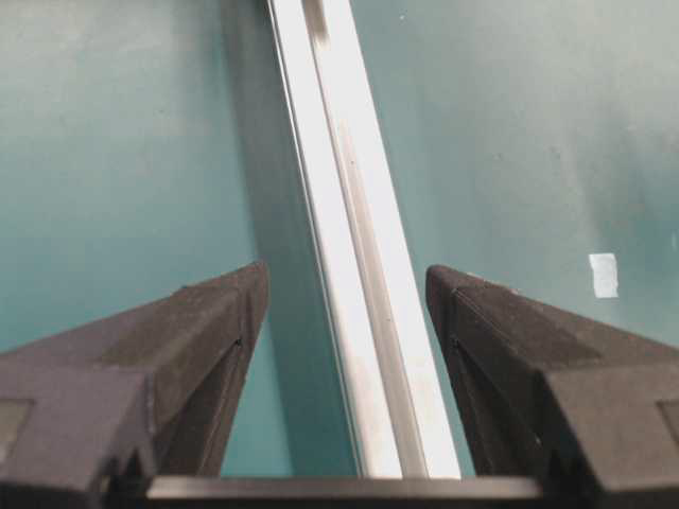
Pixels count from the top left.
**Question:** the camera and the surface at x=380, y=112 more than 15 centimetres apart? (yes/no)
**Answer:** yes

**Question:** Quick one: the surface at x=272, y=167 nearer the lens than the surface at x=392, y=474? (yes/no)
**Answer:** no

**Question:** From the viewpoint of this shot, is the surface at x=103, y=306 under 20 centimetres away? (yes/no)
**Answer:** no

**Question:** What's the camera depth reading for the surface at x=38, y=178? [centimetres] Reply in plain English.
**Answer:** The surface at x=38, y=178 sits 26.0 centimetres from the camera.

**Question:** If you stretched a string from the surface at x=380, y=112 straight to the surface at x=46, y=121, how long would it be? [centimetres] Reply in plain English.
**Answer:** The real-world distance between the surface at x=380, y=112 and the surface at x=46, y=121 is approximately 13.5 centimetres.

